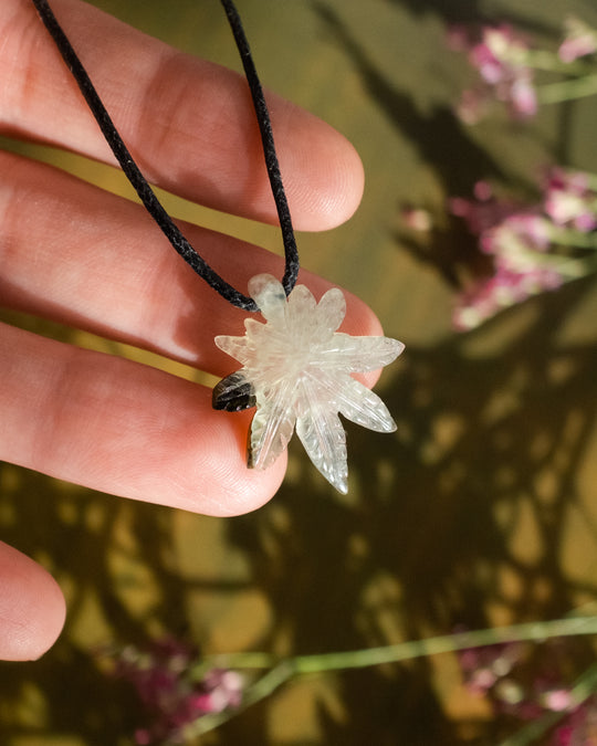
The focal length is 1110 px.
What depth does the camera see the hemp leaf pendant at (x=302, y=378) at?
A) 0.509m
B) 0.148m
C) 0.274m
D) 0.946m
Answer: B
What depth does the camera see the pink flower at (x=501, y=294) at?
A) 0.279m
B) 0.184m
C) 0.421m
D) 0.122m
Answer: B
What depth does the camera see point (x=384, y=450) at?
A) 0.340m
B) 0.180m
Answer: B
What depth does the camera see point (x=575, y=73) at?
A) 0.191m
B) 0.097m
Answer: A
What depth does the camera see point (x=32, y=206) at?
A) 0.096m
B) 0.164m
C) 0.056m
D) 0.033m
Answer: B
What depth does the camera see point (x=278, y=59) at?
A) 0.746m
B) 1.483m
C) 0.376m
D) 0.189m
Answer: D
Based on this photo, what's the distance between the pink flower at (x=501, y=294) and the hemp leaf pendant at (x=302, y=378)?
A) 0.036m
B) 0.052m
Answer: B
